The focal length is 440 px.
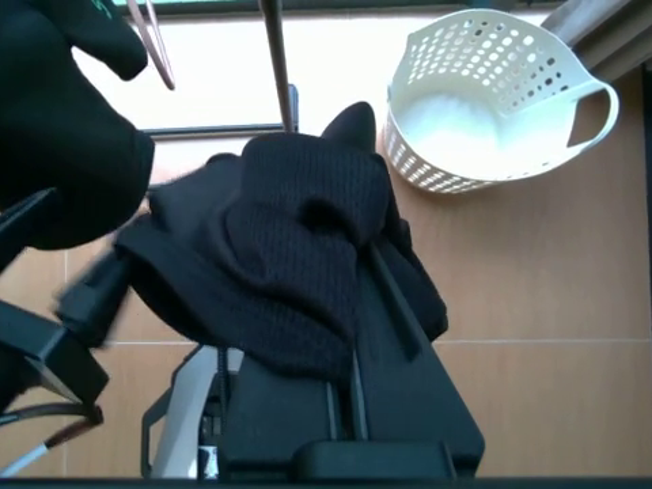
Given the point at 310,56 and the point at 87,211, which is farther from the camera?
the point at 310,56

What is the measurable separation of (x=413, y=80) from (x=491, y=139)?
0.273 m

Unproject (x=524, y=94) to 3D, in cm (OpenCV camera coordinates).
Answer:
(48.2, -36.6, 111.5)

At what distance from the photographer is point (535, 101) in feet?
3.572

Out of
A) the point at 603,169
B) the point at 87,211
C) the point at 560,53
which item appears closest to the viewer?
the point at 87,211

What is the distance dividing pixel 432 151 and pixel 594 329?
2.143ft

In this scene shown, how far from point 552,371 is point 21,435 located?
1488 mm

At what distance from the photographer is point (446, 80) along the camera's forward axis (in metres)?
1.229

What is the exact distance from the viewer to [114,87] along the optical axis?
1243mm

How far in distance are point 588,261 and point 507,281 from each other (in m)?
0.231

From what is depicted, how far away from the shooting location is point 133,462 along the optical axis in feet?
3.874

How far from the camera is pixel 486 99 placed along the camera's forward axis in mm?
1235

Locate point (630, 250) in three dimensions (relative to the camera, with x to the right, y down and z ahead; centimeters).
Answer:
(83.4, 1.7, 127.9)

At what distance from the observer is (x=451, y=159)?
1.251m

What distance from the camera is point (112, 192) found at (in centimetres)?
52.6

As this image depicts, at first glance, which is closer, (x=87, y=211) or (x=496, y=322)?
(x=87, y=211)

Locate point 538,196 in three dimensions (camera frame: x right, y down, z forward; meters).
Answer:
(0.589, -0.134, 1.280)

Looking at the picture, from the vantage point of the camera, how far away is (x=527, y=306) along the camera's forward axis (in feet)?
4.117

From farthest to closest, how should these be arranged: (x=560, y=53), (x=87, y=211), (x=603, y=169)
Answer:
(x=603, y=169), (x=560, y=53), (x=87, y=211)

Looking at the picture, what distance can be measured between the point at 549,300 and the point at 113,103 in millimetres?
1357

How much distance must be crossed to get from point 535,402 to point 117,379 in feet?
3.781

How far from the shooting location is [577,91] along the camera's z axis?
96.0 cm

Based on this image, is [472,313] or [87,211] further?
[472,313]
